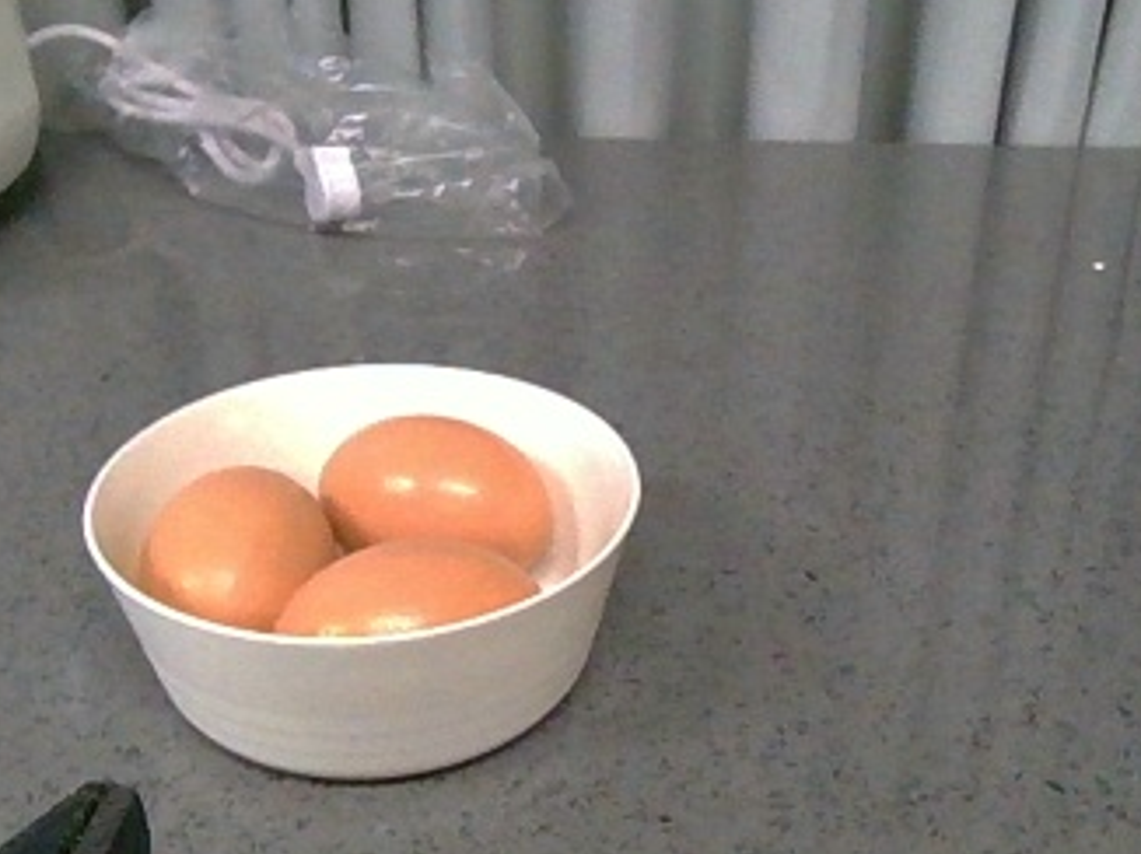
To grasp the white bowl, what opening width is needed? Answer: 107 mm.
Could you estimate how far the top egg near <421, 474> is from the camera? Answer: 328 mm.
